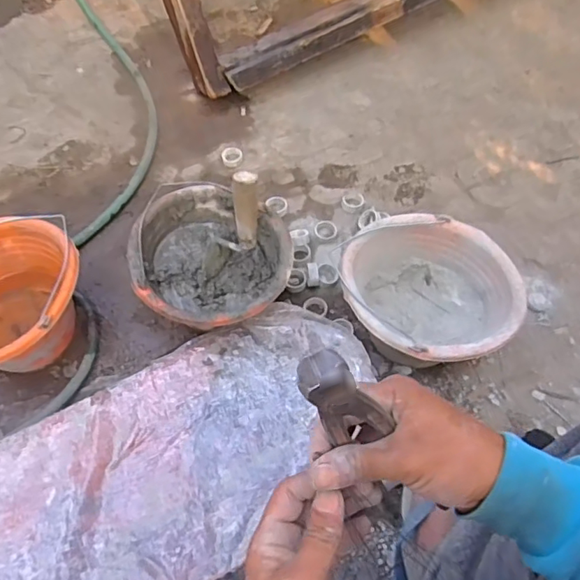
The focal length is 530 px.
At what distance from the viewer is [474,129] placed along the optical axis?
1.179 meters

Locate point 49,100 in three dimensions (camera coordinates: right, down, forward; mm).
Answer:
(-550, -435, 1203)

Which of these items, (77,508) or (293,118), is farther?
(293,118)

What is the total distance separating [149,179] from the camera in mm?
1079

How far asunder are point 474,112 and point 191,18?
0.654 m

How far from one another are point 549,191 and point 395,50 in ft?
1.744

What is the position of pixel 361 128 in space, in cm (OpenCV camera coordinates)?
(15.9, -36.0, 116.8)

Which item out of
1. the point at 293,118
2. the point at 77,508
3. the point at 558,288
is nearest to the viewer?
the point at 77,508

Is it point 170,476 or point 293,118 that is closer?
point 170,476

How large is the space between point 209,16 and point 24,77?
1.613ft

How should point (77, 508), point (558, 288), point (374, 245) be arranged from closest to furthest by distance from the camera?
point (77, 508)
point (374, 245)
point (558, 288)

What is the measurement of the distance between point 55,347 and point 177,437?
277 mm

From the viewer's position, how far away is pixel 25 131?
3.789 feet

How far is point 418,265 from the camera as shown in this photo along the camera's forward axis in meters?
0.892

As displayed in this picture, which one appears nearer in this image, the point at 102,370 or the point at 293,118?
the point at 102,370

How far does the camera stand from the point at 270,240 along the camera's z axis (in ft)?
2.844

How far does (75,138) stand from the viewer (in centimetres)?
114.2

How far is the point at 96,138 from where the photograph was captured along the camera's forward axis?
3.755 feet

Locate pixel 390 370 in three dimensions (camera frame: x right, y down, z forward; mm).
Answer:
(167, 133, 872)

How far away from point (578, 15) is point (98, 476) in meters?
1.601

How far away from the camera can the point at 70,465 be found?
73.1 centimetres

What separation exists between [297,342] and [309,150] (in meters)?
0.500

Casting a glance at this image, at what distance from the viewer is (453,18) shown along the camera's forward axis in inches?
55.00
